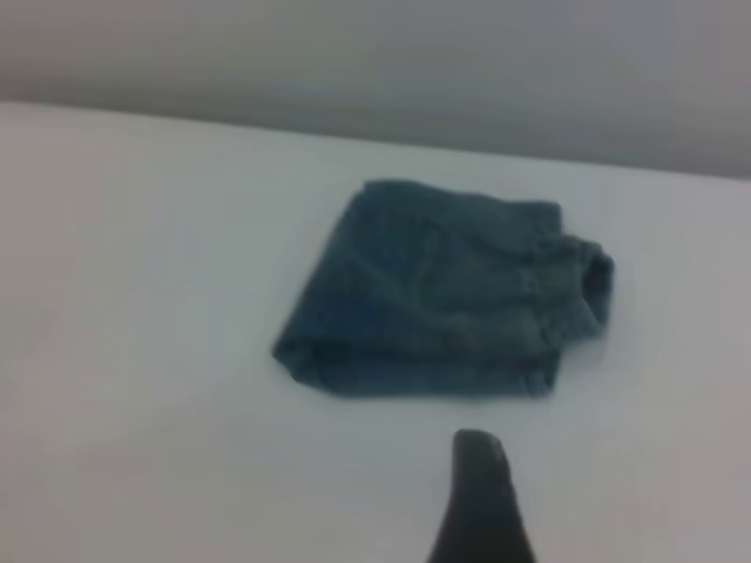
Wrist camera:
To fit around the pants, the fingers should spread 10.6 inches.
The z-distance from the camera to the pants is 25.4 inches.
